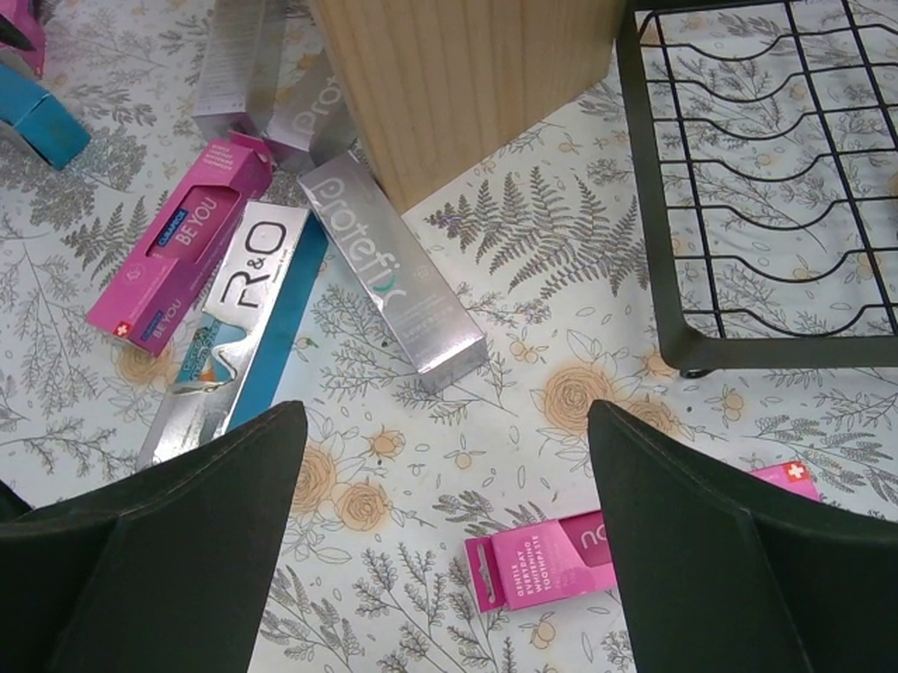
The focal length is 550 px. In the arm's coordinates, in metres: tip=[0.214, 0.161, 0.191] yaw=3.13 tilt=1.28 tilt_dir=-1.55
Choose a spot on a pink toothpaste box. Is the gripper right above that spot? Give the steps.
Pink toothpaste box: at (166, 269)
Going straight down, the gripper lands at: (488, 501)
Error right in the picture ≈ -0.205 m
Error up in the picture ≈ 0.146 m
Picture right, in the arm's axes = (cos(yaw), sin(yaw)) = (cos(3.13), sin(3.13)) = (-1.000, 0.012)
Picture up, in the arm's axes = (-sin(yaw), cos(yaw)) = (-0.012, -1.000)
Move = error right × picture right + error up × picture up = -0.205 × (-1.000, 0.012) + 0.146 × (-0.012, -1.000) = (0.203, -0.148) m
New position = tip + move = (0.214, 0.161) + (0.203, -0.148) = (0.417, 0.013) m
Length of the move = √(0.203² + (-0.148)²) = 0.251 m
Lined up (within 0.02 m)? 0.251 ≥ 0.02, so no
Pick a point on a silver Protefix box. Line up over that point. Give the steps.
Silver Protefix box: at (242, 62)
Going straight down, the gripper lands at: (488, 501)
Error right in the picture ≈ -0.176 m
Error up in the picture ≈ 0.321 m
Picture right, in the arm's axes = (cos(yaw), sin(yaw)) = (cos(3.13), sin(3.13)) = (-1.000, 0.012)
Picture up, in the arm's axes = (-sin(yaw), cos(yaw)) = (-0.012, -1.000)
Move = error right × picture right + error up × picture up = -0.176 × (-1.000, 0.012) + 0.321 × (-0.012, -1.000) = (0.172, -0.323) m
New position = tip + move = (0.214, 0.161) + (0.172, -0.323) = (0.386, -0.162) m
Length of the move = √(0.172² + (-0.323)²) = 0.366 m
Lined up before moving (within 0.02 m)? 0.366 ≥ 0.02, so no
